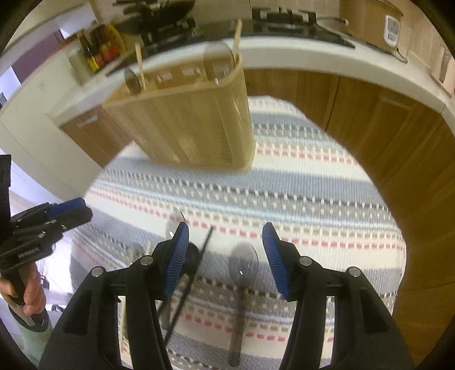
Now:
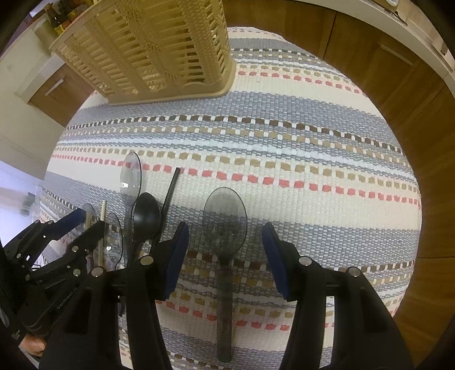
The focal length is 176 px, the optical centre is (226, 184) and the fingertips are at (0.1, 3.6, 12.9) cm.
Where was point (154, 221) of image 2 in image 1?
[195, 261]
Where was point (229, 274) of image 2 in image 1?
[244, 298]
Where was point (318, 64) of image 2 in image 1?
[320, 139]
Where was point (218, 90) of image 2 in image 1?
[242, 167]
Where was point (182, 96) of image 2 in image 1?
[214, 168]
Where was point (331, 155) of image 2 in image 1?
[320, 218]
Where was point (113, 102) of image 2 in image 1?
[155, 161]
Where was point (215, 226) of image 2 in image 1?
[237, 266]
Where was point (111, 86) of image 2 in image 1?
[156, 150]
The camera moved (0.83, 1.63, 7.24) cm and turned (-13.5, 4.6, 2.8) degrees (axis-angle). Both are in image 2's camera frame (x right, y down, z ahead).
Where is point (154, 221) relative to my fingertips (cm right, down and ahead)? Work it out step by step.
Same point in image 1: (195, 261)
Lens distortion: small
Without the rotation = (195, 261) rotated by (13.5, -4.6, -2.8) degrees = (186, 218)
Parallax in x = 186 - 154 = 32 px
Pixels from centre = 186 - 226 = -40 px
Depth = (focal length * move right - pixels from centre * move ahead) / parallax = (176 * 0.83 - (-40) * 7.24) / 32 = (146.08 - (-289.6)) / 32 = 435.68 / 32 = 13.6 cm
Right of the camera ≈ -6.0 cm
Down from the camera ≈ 3.1 cm
Offset = (right, down, depth) - fingertips = (-6.0, 3.1, 13.6) - (0.1, 3.6, 12.9) = (-6.1, -0.5, 0.7) cm
Between the fingers? no
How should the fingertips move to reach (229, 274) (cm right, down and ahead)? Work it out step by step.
Same point in image 1: (244, 298)
Lens distortion: too large to triangulate
Estimated depth ≈ 12.9 cm
Right of the camera ≈ 0.2 cm
Down from the camera ≈ 7.3 cm
Offset = (right, down, depth) - fingertips = (0.2, 7.3, 12.9) - (0.1, 3.6, 12.9) = (0.1, 3.7, 0.0) cm
Between the fingers? no
